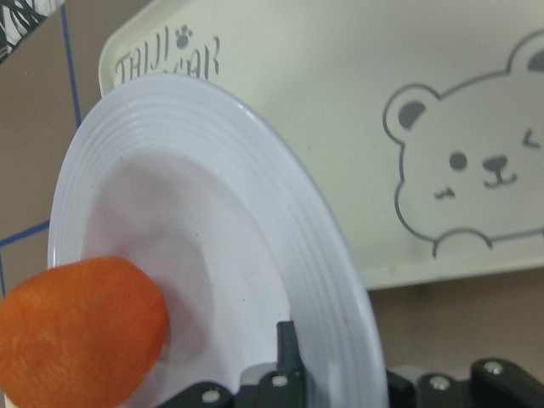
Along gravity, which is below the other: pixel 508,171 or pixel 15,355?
Pixel 508,171.

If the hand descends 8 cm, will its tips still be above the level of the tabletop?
Yes.

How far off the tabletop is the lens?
Roughly 24.0 cm.

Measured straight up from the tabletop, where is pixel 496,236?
Roughly 0.0 cm.

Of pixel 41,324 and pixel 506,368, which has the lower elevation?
Pixel 506,368.

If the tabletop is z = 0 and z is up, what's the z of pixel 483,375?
Roughly 12.4 cm.

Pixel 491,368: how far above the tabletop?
Roughly 12.1 cm.

